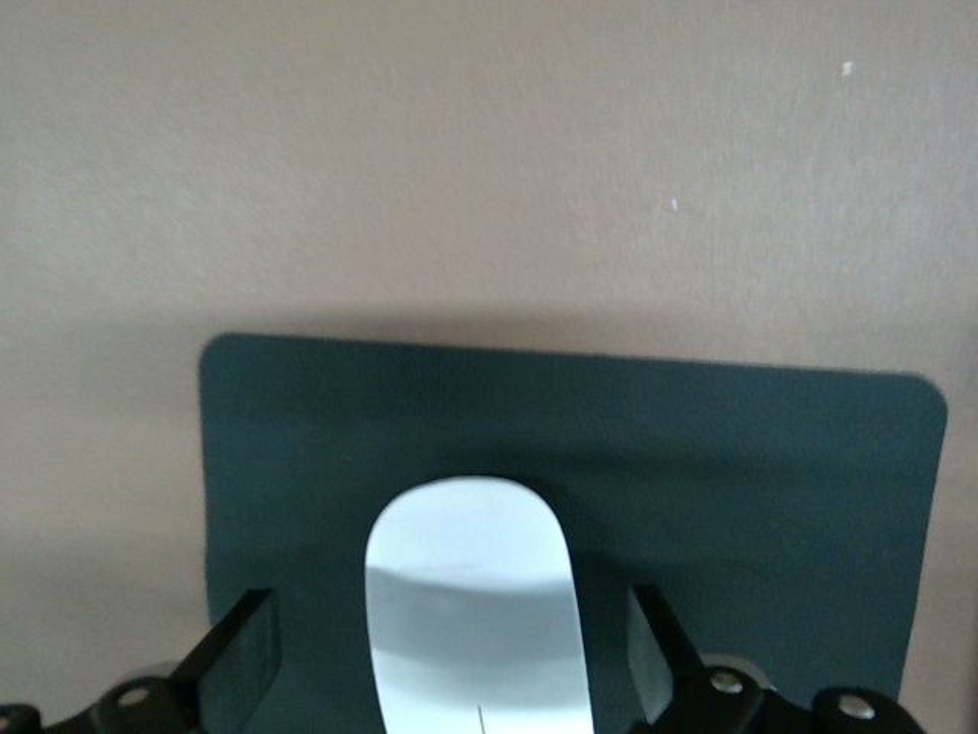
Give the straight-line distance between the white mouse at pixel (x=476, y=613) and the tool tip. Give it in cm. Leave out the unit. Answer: 1.0
